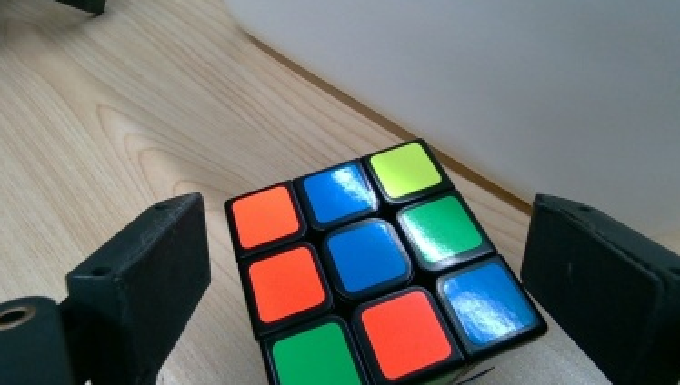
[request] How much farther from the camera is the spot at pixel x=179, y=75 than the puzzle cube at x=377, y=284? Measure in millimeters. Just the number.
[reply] 133
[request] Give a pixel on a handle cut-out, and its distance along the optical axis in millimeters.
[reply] Can't see any handle cut-out.
